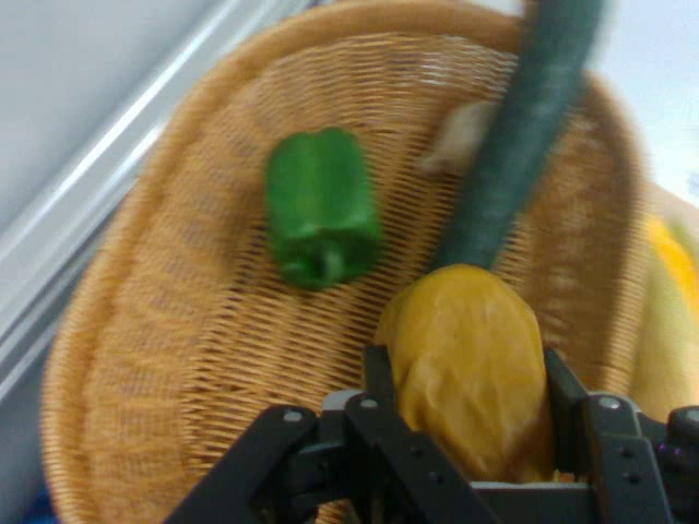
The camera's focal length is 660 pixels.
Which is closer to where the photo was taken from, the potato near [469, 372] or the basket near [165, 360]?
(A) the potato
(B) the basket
(A)
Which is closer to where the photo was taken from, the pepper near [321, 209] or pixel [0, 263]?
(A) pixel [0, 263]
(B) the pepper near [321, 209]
(B)
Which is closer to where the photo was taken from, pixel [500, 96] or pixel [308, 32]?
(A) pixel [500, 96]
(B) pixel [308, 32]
(A)
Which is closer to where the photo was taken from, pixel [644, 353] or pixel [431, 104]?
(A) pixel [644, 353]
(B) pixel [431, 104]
(A)
